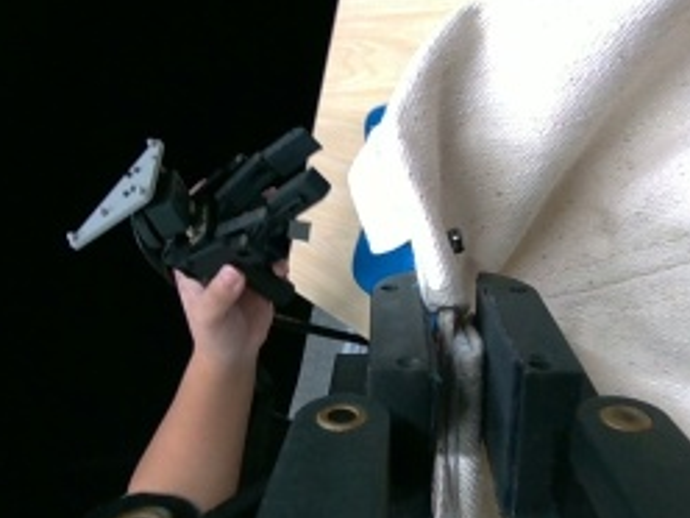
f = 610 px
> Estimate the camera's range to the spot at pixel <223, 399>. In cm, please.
53.9 centimeters
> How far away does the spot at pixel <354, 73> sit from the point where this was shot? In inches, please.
23.7 inches
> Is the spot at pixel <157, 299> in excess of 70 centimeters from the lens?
yes
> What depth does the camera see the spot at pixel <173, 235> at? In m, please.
0.443 meters
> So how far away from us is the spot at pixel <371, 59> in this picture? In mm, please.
581 millimeters
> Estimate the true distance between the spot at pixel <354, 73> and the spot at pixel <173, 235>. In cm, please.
26.3 centimeters
